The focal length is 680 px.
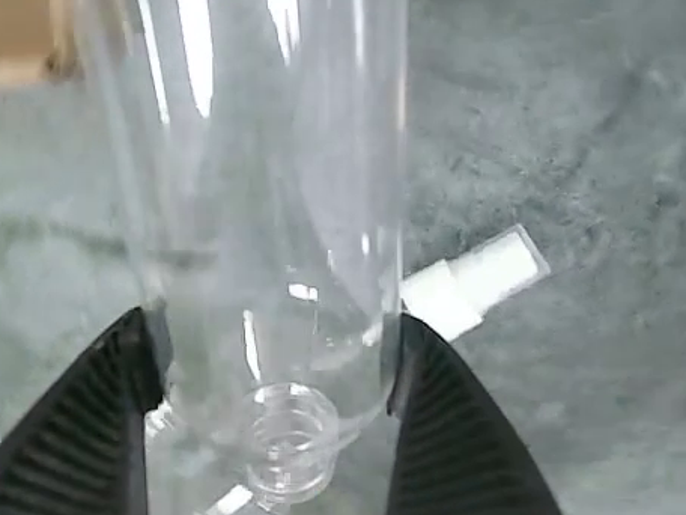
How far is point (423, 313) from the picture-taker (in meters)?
0.21

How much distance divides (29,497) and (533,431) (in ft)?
0.64

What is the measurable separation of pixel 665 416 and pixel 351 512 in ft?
0.38

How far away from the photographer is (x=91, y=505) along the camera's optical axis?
0.285 ft

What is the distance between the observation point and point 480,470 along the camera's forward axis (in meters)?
0.10

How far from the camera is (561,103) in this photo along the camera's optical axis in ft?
0.66

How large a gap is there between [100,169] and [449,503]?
0.16m

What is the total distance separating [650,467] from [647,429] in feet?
0.05

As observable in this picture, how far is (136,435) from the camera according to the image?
0.339 feet

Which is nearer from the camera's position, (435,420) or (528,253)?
(435,420)

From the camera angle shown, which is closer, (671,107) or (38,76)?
(38,76)

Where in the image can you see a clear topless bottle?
[244,136]

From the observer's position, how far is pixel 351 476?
0.25m

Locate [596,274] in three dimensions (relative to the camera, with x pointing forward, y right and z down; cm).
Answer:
(22.2, 8.1, 0.5)

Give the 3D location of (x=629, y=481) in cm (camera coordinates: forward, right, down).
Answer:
(25.4, 10.2, 8.0)

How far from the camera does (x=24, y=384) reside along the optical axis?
0.24 metres

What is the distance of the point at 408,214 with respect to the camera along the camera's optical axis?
0.701ft

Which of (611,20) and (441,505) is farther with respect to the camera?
(611,20)
